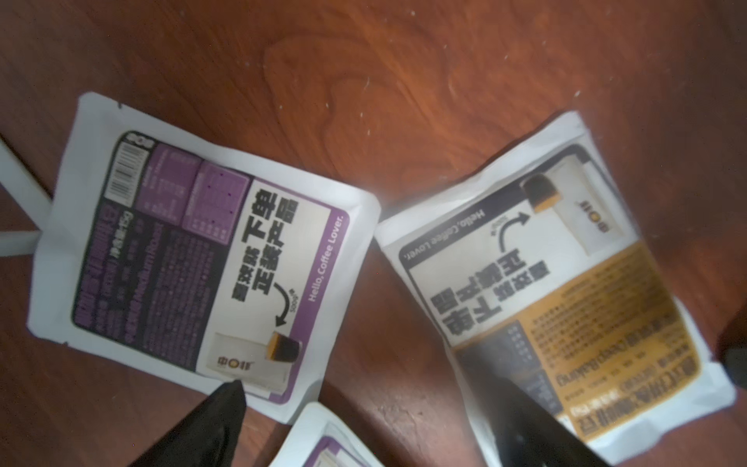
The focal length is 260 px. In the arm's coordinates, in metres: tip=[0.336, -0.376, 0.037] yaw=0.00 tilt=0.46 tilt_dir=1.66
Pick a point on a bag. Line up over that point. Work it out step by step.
Bag: at (519, 257)
Where the gripper would land: (370, 361)
Gap right in the image ~ 0.060 m
Gap up in the image ~ 0.043 m
Image right, in the arm's axes = (cos(yaw), sin(yaw)) = (cos(0.00), sin(0.00)) = (1.000, 0.000)
Image up, in the arm's axes = (-sin(yaw), cos(yaw)) = (0.000, 1.000)
Move = gap right * image right + gap up * image up = 0.060 * (1.000, 0.000) + 0.043 * (0.000, 1.000) = (0.060, 0.043) m
Target = tip + move = (0.336, -0.376) + (0.060, 0.043) = (0.396, -0.333) m
Length of the move = sqrt(0.060**2 + 0.043**2) = 0.074 m
Already lined up (within 0.02 m)? 0.074 >= 0.02, so no
